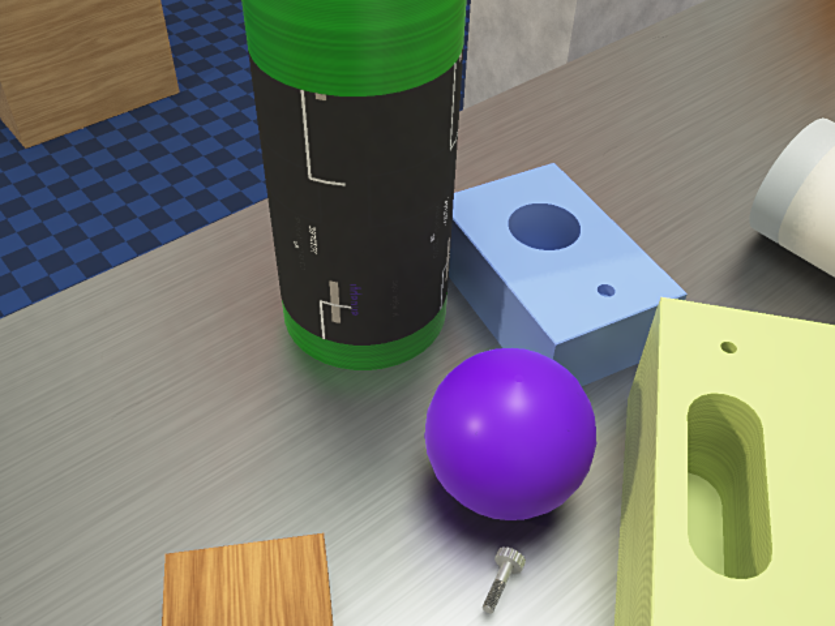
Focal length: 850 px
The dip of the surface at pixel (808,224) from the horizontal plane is 85°.
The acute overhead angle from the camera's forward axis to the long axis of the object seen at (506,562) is 25°.
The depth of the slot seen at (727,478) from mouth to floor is 1.7 in.
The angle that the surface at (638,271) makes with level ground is 0°.
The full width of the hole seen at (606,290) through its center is 0.3 in.
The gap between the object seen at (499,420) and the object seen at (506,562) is 0.3 in.
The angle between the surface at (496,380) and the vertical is 77°.
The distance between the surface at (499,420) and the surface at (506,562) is 2.0 in.
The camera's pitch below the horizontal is 46°.
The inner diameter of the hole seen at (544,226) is 1.2 in.
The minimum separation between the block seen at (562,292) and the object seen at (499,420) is 0.5 in.
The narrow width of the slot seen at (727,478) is 0.9 in.
